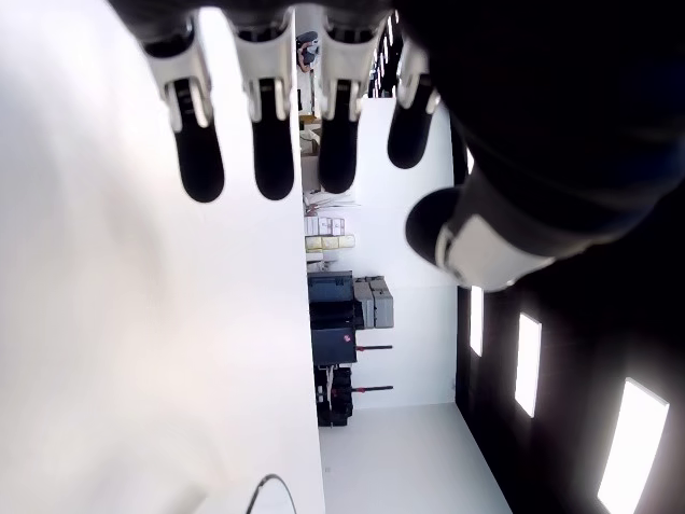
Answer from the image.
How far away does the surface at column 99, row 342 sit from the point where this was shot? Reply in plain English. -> From the viewpoint of this photo, the surface at column 99, row 342 is 4.5 inches away.
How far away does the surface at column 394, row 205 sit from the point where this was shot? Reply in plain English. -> From the viewpoint of this photo, the surface at column 394, row 205 is 168.3 inches away.
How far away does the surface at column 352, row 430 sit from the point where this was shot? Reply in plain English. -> From the viewpoint of this photo, the surface at column 352, row 430 is 157.1 inches away.
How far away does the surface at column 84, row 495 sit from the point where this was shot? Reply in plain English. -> From the viewpoint of this photo, the surface at column 84, row 495 is 3.6 inches away.
